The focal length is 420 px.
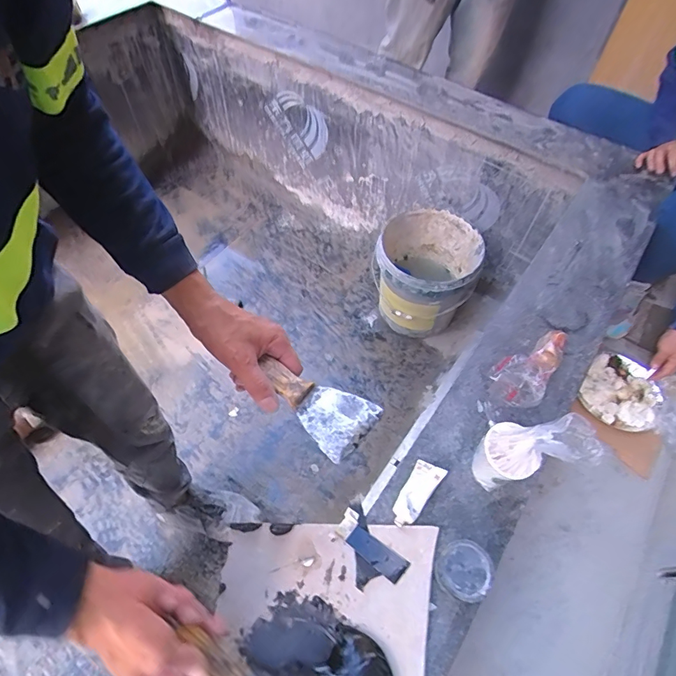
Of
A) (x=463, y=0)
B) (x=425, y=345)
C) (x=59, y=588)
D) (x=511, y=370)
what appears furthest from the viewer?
(x=425, y=345)

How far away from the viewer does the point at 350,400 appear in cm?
43.3

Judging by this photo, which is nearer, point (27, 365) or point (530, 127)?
point (27, 365)

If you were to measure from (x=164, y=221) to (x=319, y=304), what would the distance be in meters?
1.12

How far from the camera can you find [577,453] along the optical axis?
455mm

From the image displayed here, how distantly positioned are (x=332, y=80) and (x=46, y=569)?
4.589 ft

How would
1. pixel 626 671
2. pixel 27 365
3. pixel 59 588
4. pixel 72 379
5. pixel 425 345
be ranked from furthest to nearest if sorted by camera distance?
pixel 425 345, pixel 626 671, pixel 72 379, pixel 27 365, pixel 59 588

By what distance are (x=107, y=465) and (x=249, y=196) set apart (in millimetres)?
1230

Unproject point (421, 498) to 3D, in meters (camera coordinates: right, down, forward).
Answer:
(0.114, 0.220, 0.577)

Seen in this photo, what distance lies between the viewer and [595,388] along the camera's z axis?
1052 mm

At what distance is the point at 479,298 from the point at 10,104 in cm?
147.7

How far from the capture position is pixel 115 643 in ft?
1.24

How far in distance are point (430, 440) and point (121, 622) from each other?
1.440ft

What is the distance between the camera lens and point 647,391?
3.413 feet

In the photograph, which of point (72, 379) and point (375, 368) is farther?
point (375, 368)

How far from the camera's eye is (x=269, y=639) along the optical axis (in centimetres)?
49.7

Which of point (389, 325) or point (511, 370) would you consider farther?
point (389, 325)

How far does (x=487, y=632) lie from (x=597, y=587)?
0.827ft

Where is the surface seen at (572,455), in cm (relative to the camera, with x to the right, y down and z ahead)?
(25.5, 12.8, 45.7)

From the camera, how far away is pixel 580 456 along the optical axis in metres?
0.45

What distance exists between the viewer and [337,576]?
0.53 metres

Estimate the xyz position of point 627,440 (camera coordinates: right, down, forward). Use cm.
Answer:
(69.6, 24.7, 101.0)

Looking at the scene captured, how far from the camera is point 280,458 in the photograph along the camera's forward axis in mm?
1217
